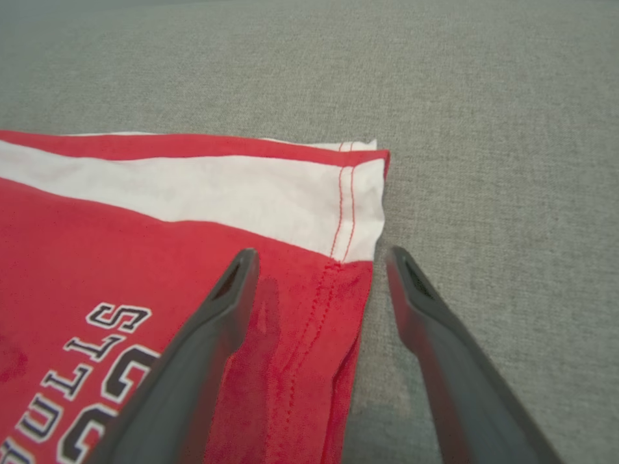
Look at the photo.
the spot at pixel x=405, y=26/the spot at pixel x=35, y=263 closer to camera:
The spot at pixel x=35, y=263
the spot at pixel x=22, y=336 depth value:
12cm
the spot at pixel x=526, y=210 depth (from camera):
13cm
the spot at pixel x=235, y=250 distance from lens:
13cm
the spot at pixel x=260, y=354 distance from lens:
11cm
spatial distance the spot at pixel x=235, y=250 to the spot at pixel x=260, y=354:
4cm
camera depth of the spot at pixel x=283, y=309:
12cm
